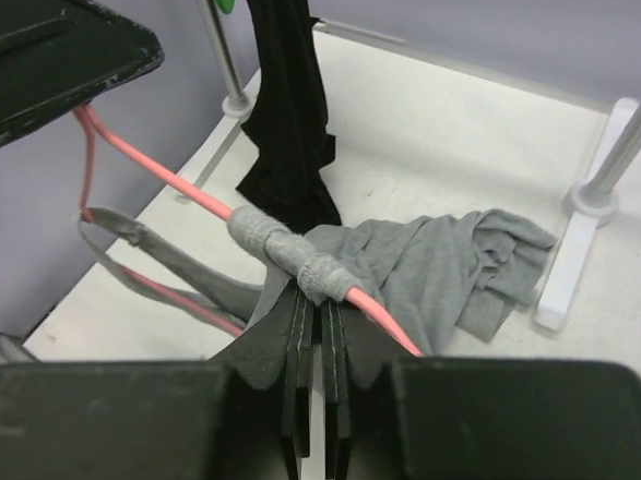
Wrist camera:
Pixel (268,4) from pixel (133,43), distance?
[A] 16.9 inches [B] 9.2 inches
[B]
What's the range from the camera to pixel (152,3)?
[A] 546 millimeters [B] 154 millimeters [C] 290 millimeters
[A]
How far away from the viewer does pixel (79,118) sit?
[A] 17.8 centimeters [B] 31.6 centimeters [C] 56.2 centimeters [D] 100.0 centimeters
[A]
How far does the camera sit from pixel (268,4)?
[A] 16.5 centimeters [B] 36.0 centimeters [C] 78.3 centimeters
[B]
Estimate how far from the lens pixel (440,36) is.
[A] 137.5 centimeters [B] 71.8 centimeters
[B]
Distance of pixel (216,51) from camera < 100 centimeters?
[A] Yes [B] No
[A]
